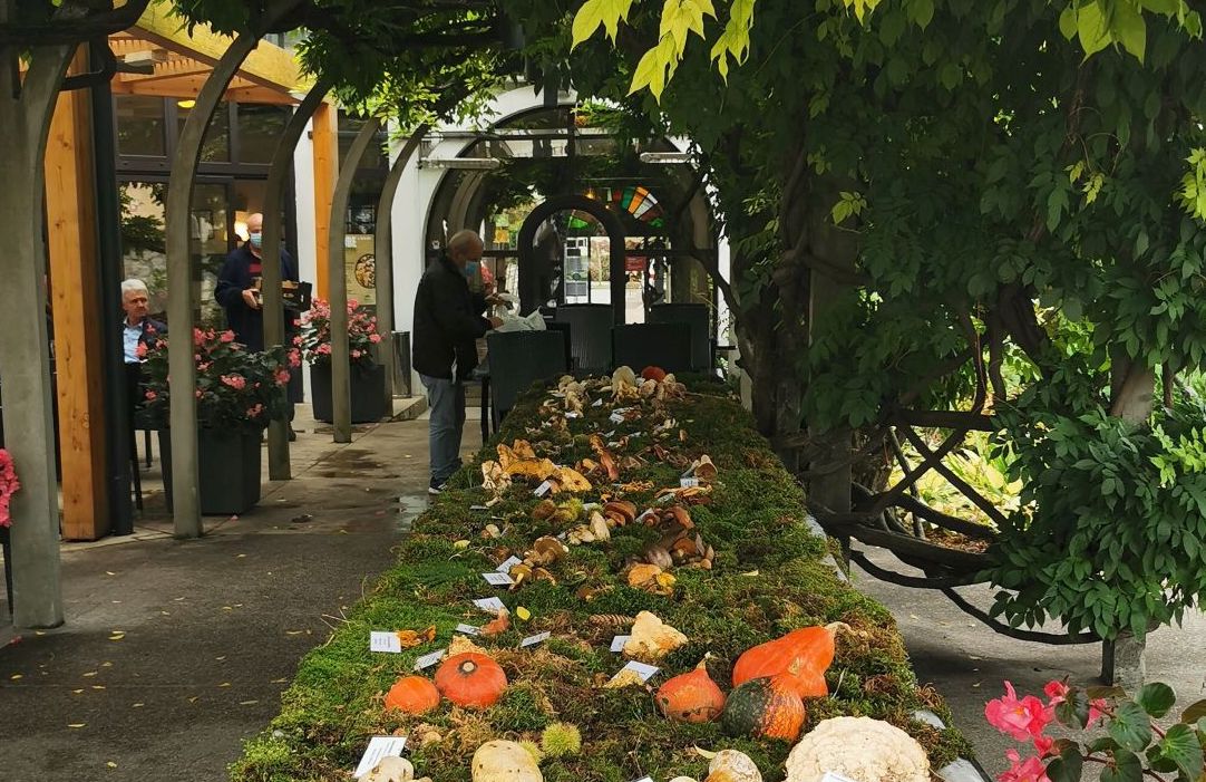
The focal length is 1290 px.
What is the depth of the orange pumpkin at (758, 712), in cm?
213.1
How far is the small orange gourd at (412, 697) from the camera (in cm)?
219.7
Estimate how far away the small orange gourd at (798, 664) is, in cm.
234.4
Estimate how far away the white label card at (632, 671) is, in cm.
237.5
